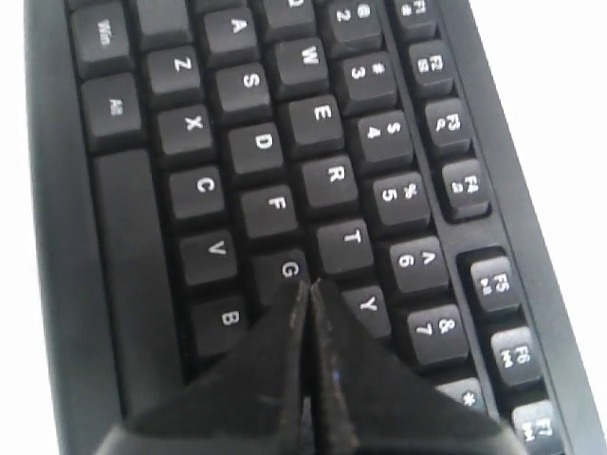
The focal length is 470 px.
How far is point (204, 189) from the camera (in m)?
0.132
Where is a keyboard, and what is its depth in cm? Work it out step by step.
Position in the image: (230, 149)
Opposite edges: (37, 227), (538, 227)
Span in the image = 538 − 37 = 501 px
Real span ≈ 14.4 cm
Depth = focal length × real span / span in the image = 470 × 14.4 / 501 = 13.5 cm
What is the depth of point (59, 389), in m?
0.127
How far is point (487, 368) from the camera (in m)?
0.125
